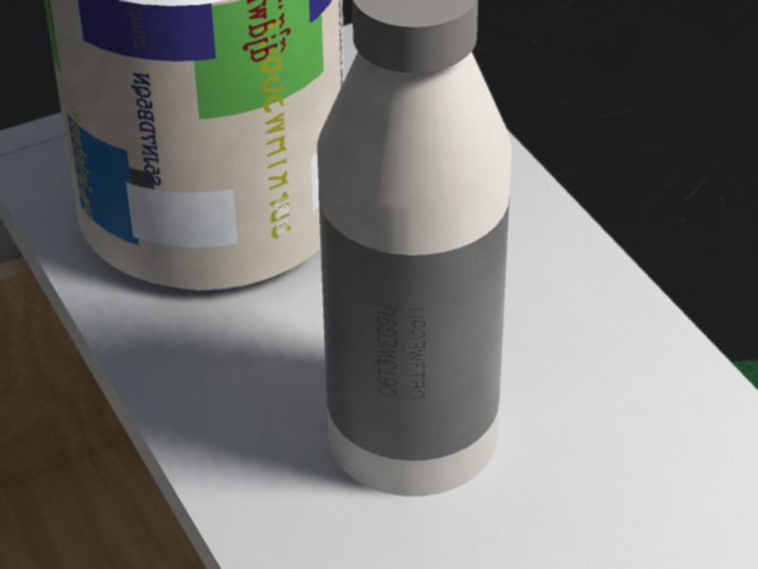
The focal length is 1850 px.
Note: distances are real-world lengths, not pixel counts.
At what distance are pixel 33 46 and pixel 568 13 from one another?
0.36 meters

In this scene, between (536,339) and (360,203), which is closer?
(360,203)

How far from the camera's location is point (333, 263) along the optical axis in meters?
0.48

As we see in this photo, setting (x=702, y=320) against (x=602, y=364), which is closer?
(x=602, y=364)

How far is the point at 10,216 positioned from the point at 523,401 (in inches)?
7.40

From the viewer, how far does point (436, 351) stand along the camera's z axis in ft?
1.59

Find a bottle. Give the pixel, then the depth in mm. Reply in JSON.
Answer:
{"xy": [413, 250], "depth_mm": 461}

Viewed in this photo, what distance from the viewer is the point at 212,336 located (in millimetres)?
573

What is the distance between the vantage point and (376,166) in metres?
0.45

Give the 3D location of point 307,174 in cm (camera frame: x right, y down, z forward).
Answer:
(-2.2, -3.4, 56.8)

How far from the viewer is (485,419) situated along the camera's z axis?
0.52m

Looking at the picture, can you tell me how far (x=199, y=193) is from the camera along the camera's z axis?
1.818 feet

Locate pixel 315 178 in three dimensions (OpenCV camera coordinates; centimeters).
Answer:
(-2.0, -3.3, 57.4)

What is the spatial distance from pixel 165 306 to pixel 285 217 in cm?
4.9

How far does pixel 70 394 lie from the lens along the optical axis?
2.305ft

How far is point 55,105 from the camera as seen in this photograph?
1.17 meters

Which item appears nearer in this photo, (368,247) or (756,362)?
(368,247)

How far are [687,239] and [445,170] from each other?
64.0 centimetres
